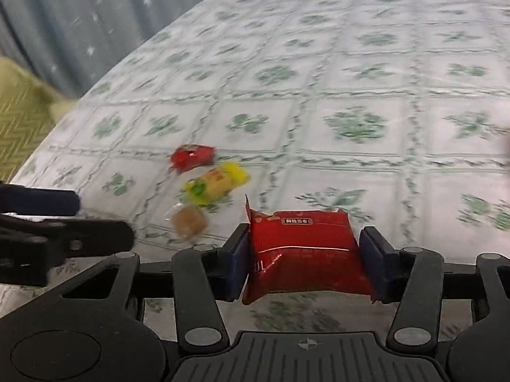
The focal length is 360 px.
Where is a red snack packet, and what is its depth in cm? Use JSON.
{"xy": [301, 250], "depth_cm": 12.4}
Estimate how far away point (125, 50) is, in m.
0.93
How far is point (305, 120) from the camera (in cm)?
30.7
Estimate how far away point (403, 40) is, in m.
0.40
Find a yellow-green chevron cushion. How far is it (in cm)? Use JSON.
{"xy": [17, 118], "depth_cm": 82.7}
